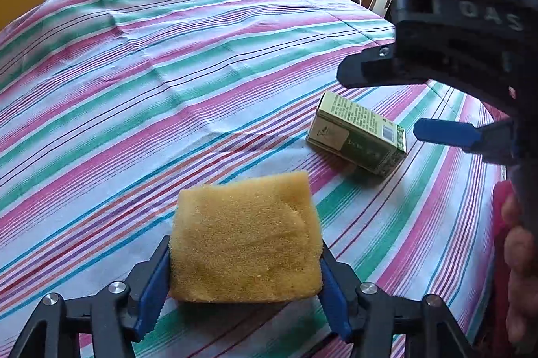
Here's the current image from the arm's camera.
The yellow sponge at pixel [247, 239] — how wide is it in reality, in cm? Answer in a sentence.
Side to side, the width of the yellow sponge at pixel [247, 239] is about 6.7 cm.

How long would a straight line from the striped cloth at pixel [129, 78] to the yellow sponge at pixel [247, 239] be, in cm? Answer in a sentence.
As the crow flies, the striped cloth at pixel [129, 78] to the yellow sponge at pixel [247, 239] is 18.3 cm.

Between the striped cloth at pixel [129, 78] and the carton at pixel [355, 133], which is at greater depth? Answer in a sentence.
Between the striped cloth at pixel [129, 78] and the carton at pixel [355, 133], the greater distance from the camera belongs to the striped cloth.

